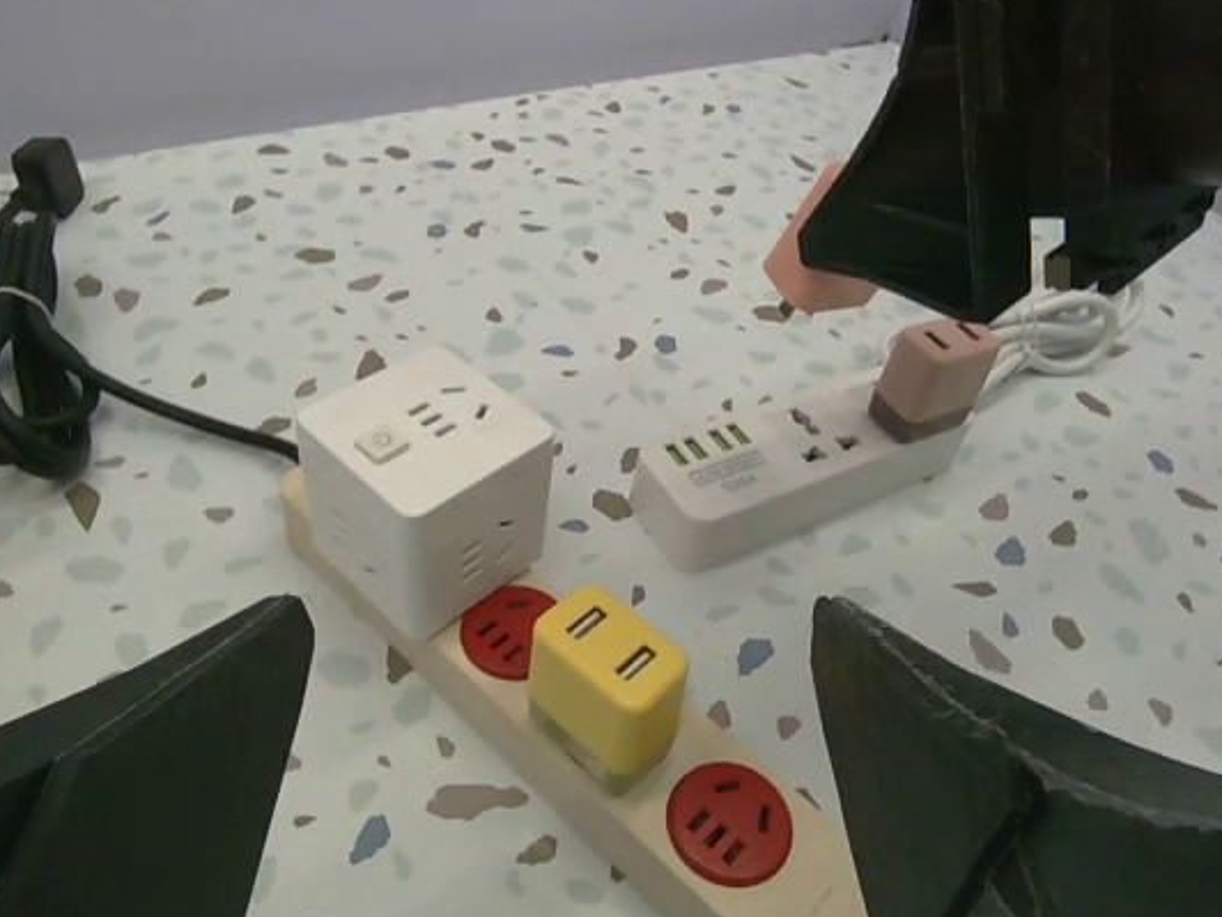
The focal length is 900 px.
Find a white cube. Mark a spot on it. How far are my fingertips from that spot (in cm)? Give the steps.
Where the fingertips would meet: pixel (557, 617), depth ≈ 14.8 cm
White cube: pixel (421, 474), depth ≈ 25.8 cm
Ahead = object depth - fingertip depth = 25.8 - 14.8 = 11.0 cm
Right of the fingertips ≈ -4.5 cm
Down from the fingertips ≈ -2.3 cm
Total distance = √(ahead² + right² + down²) = √(11.0² + (-4.5)² + (-2.3)²) = 12.1 cm
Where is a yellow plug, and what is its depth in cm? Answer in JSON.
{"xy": [609, 681], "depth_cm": 23.0}
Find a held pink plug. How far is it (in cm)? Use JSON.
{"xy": [814, 281], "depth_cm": 28.9}
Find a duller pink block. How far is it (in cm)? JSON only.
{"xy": [931, 368], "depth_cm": 35.4}
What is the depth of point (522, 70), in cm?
68.8
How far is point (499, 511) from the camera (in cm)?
27.6
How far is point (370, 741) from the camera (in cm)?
29.3
